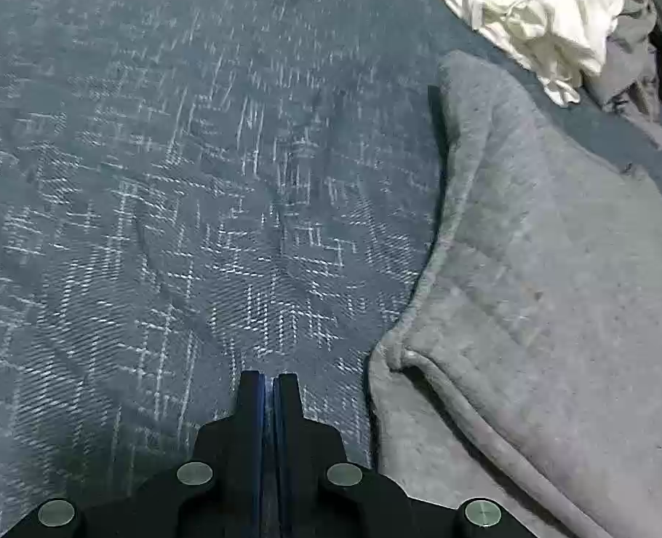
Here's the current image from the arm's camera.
[request] depth check: the point at (627, 103) beyond the point at (222, 25)?
[reply] yes
[request] I'd like to know which is nearer the camera: the point at (81, 413) or the point at (465, 109).
[reply] the point at (81, 413)
[request] What distance is the point at (69, 289) from the camera at?
[reply] about 0.117 metres
[request] what is distance of the point at (213, 57) to the camera
[reply] about 0.206 metres
[request] Work out how far the point at (133, 360) is from the camera's viewpoint.
[reply] about 0.116 metres
[request] Please determine how far apart the point at (81, 413) and the point at (627, 103) are.
[reply] about 0.687 metres
